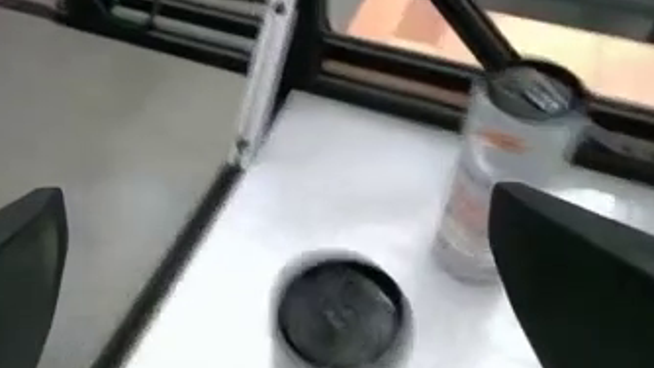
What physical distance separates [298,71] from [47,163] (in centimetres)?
118.2

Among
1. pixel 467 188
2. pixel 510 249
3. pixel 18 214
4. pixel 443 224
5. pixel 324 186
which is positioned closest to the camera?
pixel 18 214

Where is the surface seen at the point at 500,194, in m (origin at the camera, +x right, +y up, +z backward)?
(0.028, -0.001, -0.111)

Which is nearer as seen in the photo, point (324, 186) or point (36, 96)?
point (324, 186)

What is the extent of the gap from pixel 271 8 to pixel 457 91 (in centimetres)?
18.3

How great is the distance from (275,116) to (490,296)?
232 millimetres

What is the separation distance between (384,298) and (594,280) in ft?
0.640

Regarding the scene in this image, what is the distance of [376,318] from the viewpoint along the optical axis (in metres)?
0.275

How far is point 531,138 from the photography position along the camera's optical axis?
14.28 inches

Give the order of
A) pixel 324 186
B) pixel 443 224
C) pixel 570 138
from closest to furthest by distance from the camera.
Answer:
pixel 570 138, pixel 443 224, pixel 324 186

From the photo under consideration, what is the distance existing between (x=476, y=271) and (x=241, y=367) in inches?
6.75

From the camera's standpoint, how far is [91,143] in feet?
5.222

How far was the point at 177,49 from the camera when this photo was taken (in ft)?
2.014

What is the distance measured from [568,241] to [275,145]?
462 mm

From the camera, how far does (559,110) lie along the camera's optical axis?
361mm

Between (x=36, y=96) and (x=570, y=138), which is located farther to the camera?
(x=36, y=96)

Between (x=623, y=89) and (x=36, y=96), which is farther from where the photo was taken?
(x=36, y=96)

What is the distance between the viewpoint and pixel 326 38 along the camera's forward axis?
61.0 cm

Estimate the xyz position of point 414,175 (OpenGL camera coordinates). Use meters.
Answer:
(0.068, 0.008, -0.532)

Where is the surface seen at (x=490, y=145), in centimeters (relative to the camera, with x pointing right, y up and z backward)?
(9.1, 2.3, -37.9)

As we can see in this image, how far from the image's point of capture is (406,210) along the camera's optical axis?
0.508 meters

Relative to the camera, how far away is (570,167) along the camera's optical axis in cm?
54.6

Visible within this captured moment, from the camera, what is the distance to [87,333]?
42.8cm
